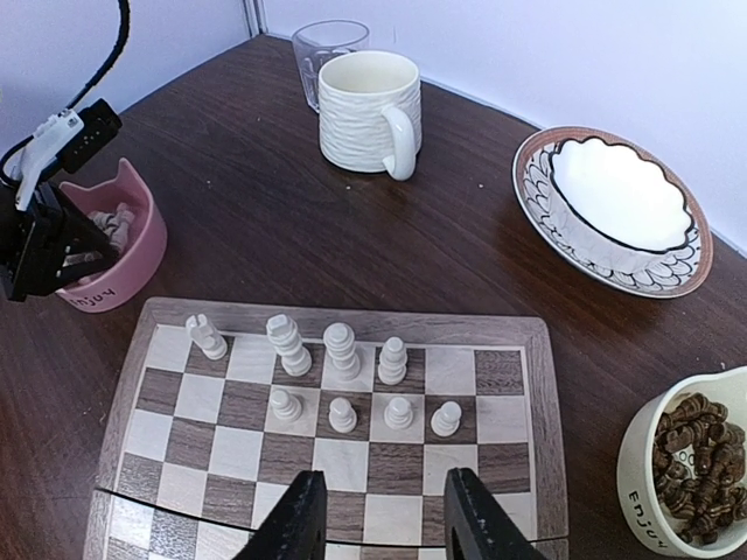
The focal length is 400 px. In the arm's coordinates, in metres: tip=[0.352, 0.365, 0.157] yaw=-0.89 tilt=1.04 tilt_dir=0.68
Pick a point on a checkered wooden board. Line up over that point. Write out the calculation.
Checkered wooden board: pixel (195, 448)
Spot straight below the gripper: (388, 508)
Offset right in the picture ≈ -0.114 m
Offset up in the picture ≈ 0.029 m
Picture right, in the arm's axes = (cos(yaw), sin(yaw)) = (cos(-0.89), sin(-0.89)) = (0.629, -0.777)
Picture up, in the arm's axes = (-sin(yaw), cos(yaw)) = (0.777, 0.629)
Move = offset right × picture right + offset up × picture up = -0.114 × (0.629, -0.777) + 0.029 × (0.777, 0.629) = (-0.049, 0.107) m
Goal = tip + move = (0.352, 0.365) + (-0.049, 0.107) = (0.303, 0.472) m
Length of the move = √((-0.049)² + 0.107²) = 0.118 m
Already lined up (within 0.02 m)? 0.118 ≥ 0.02, so no
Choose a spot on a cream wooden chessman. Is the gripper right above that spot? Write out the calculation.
Cream wooden chessman: pixel (201, 329)
Spot straight below the gripper: (388, 508)
Offset right in the picture ≈ -0.106 m
Offset up in the picture ≈ 0.092 m
Picture right, in the arm's axes = (cos(yaw), sin(yaw)) = (cos(-0.89), sin(-0.89)) = (0.629, -0.777)
Picture up, in the arm's axes = (-sin(yaw), cos(yaw)) = (0.777, 0.629)
Move = offset right × picture right + offset up × picture up = -0.106 × (0.629, -0.777) + 0.092 × (0.777, 0.629) = (0.005, 0.140) m
Goal = tip + move = (0.352, 0.365) + (0.005, 0.140) = (0.357, 0.505) m
Length of the move = √(0.005² + 0.140²) = 0.140 m
Lined up (within 0.02 m)? 0.140 ≥ 0.02, so no
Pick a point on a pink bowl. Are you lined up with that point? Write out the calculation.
Pink bowl: pixel (97, 296)
Spot straight below the gripper: (388, 508)
Offset right in the picture ≈ -0.231 m
Offset up in the picture ≈ 0.136 m
Picture right, in the arm's axes = (cos(yaw), sin(yaw)) = (cos(-0.89), sin(-0.89)) = (0.629, -0.777)
Picture up, in the arm's axes = (-sin(yaw), cos(yaw)) = (0.777, 0.629)
Move = offset right × picture right + offset up × picture up = -0.231 × (0.629, -0.777) + 0.136 × (0.777, 0.629) = (-0.040, 0.265) m
Goal = tip + move = (0.352, 0.365) + (-0.040, 0.265) = (0.312, 0.630) m
Length of the move = √((-0.040)² + 0.265²) = 0.268 m
Lined up (within 0.02 m)? 0.268 ≥ 0.02, so no
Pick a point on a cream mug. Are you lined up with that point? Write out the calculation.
Cream mug: pixel (362, 119)
Spot straight below the gripper: (388, 508)
Offset right in the picture ≈ -0.014 m
Offset up in the picture ≈ 0.283 m
Picture right, in the arm's axes = (cos(yaw), sin(yaw)) = (cos(-0.89), sin(-0.89)) = (0.629, -0.777)
Picture up, in the arm's axes = (-sin(yaw), cos(yaw)) = (0.777, 0.629)
Move = offset right × picture right + offset up × picture up = -0.014 × (0.629, -0.777) + 0.283 × (0.777, 0.629) = (0.211, 0.189) m
Goal = tip + move = (0.352, 0.365) + (0.211, 0.189) = (0.563, 0.554) m
Length of the move = √(0.211² + 0.189²) = 0.283 m
Lined up (within 0.02 m)? 0.283 ≥ 0.02, so no
